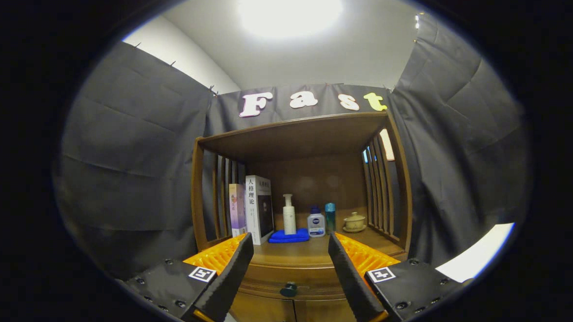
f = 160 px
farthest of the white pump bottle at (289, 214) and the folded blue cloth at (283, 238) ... The white pump bottle.
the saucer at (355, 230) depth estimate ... 18.7 inches.
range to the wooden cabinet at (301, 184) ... 26.4 inches.
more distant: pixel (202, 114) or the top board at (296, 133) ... Pixel (202, 114).
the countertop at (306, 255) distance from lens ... 13.5 inches.
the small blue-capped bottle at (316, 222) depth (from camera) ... 20.0 inches.
